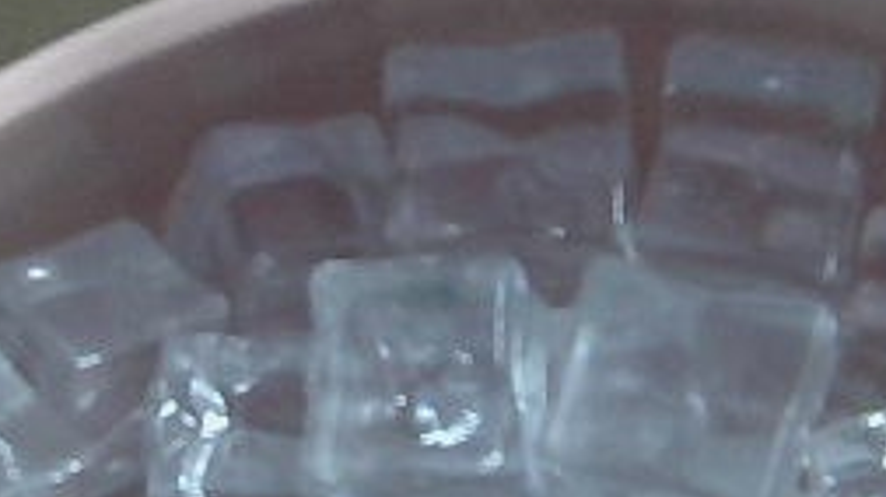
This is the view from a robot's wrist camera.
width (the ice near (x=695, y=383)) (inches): 1
